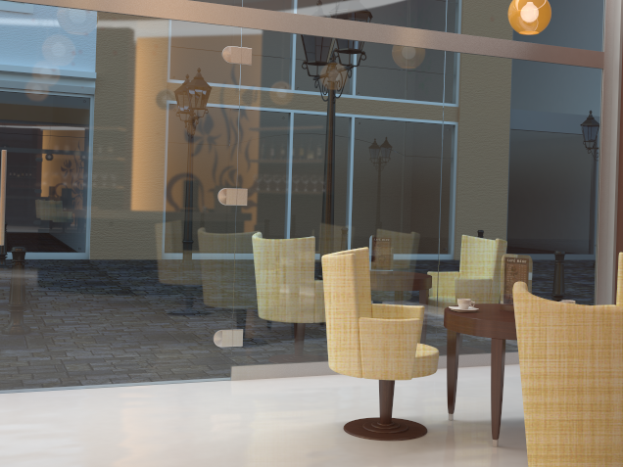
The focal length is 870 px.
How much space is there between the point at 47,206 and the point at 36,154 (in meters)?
0.34

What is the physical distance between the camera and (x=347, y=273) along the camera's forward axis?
464 cm

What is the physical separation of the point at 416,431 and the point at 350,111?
2573 mm

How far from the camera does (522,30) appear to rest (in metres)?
5.84

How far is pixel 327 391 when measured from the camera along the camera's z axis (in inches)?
234

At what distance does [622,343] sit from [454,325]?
2164 millimetres

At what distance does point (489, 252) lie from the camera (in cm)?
693

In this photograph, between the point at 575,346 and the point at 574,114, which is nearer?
the point at 575,346

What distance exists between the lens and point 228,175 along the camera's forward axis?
20.2ft

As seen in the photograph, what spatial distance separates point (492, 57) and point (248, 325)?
2.87 meters

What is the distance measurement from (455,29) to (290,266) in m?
2.28

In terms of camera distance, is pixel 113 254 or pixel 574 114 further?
pixel 574 114

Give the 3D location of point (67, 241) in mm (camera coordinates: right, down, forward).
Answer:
(-1591, 48, 5817)

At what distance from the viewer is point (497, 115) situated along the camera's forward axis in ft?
22.6

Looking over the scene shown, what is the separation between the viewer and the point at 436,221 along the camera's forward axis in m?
6.75

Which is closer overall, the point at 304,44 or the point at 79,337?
the point at 79,337

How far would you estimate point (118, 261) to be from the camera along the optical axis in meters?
5.94

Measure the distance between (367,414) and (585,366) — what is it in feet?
8.85

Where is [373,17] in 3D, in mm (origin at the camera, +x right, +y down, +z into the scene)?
(469, -1634, 6488)

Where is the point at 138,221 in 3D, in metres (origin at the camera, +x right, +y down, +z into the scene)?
(-1.16, -0.08, 5.97)

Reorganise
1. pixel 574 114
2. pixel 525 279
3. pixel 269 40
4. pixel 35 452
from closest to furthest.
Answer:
pixel 35 452
pixel 525 279
pixel 269 40
pixel 574 114

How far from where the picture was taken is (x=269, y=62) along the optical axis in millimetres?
6228

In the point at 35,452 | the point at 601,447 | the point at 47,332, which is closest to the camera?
the point at 601,447
